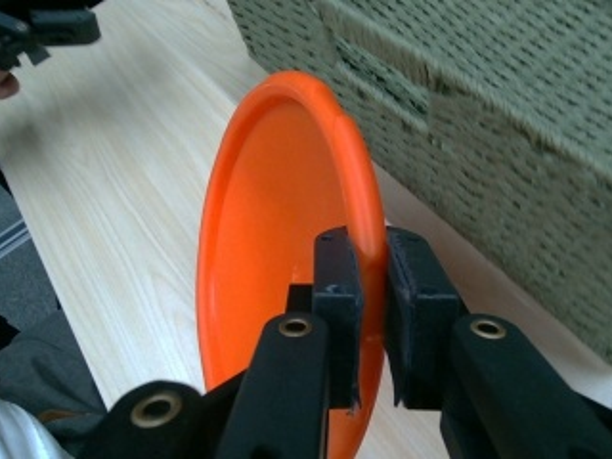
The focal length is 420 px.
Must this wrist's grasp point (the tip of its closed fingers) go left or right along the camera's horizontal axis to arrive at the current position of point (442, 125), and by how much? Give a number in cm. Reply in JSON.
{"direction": "right", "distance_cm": 5.5}

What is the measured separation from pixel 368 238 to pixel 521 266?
174 mm

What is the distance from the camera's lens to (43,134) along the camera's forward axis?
421 mm

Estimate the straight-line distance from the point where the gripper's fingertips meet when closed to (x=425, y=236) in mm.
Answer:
178

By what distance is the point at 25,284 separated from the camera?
4.102 ft

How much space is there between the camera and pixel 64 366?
392 mm

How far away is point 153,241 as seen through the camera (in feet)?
1.078

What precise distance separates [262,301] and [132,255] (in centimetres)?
16.1

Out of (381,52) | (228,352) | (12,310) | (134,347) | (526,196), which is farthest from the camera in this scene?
(12,310)

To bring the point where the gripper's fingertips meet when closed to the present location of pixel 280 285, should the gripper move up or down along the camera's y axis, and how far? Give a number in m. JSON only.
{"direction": "down", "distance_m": 0.021}

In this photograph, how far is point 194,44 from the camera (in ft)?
1.410

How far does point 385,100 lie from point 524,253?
4.56 inches

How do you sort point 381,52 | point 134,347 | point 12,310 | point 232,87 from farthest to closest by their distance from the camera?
point 12,310
point 232,87
point 134,347
point 381,52

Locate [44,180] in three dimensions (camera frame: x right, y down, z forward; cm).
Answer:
(-23.9, -4.5, 39.0)

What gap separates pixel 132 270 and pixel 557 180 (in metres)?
0.286

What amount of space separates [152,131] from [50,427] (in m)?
0.271

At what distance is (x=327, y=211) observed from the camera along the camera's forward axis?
0.556 ft

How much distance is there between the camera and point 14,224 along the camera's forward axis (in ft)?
4.492

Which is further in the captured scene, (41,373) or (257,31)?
(41,373)

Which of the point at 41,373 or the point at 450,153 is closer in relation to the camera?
the point at 450,153

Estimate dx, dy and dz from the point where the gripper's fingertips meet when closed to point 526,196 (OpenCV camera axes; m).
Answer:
(0.087, -0.022, 0.074)

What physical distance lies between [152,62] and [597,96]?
1.322ft

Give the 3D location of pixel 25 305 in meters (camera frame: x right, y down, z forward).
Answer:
(-0.797, 0.216, 1.214)

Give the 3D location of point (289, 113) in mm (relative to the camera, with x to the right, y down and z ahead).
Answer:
(-7, -50, 180)

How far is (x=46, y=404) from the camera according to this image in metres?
0.374

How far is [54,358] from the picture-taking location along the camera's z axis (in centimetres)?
39.8

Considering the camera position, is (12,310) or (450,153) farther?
(12,310)
